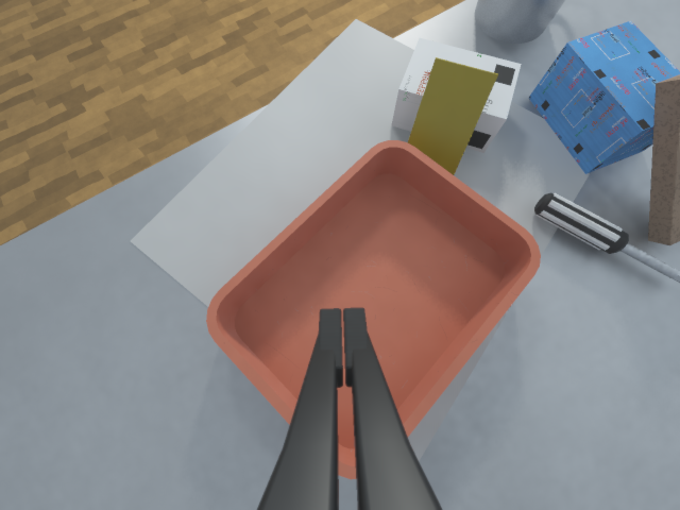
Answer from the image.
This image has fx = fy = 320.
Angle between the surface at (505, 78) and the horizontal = 0°
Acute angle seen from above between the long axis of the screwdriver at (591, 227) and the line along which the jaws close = 36°
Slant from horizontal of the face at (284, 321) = 0°
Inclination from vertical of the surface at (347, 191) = 0°
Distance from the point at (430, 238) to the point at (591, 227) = 142 millimetres
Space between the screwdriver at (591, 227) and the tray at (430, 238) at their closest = 48 millimetres
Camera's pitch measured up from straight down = 18°
